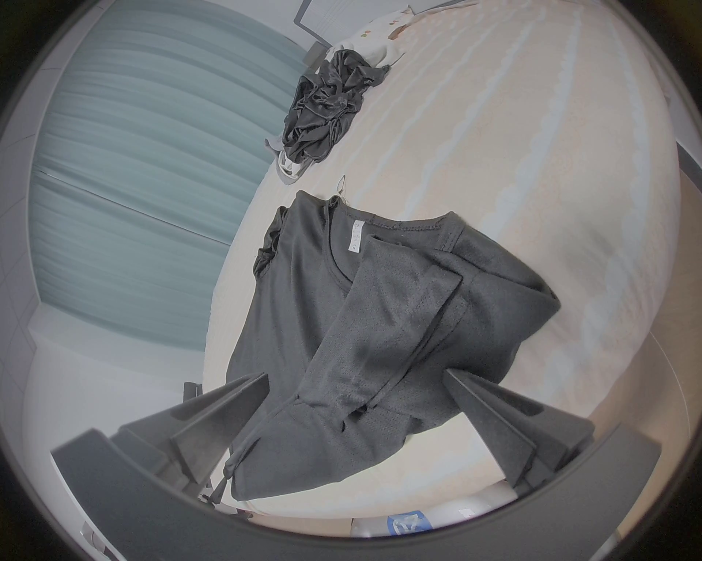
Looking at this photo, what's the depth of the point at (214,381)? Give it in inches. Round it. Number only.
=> 23
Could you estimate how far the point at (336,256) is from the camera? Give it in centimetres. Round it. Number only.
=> 21
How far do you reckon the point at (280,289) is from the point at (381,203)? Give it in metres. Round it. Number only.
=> 0.19
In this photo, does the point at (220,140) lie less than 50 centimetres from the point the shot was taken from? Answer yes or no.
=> No.
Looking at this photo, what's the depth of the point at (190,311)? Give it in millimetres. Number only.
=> 1714
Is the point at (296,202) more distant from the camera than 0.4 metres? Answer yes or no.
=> No.
